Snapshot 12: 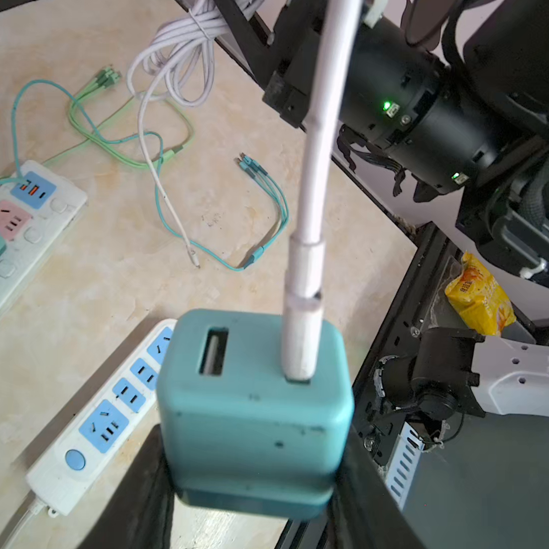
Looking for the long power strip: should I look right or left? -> left
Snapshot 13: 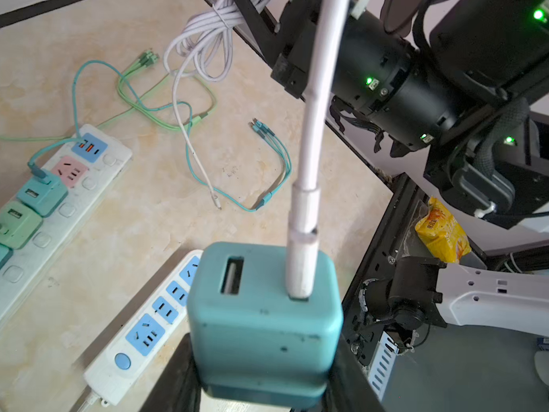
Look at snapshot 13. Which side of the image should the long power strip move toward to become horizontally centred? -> right
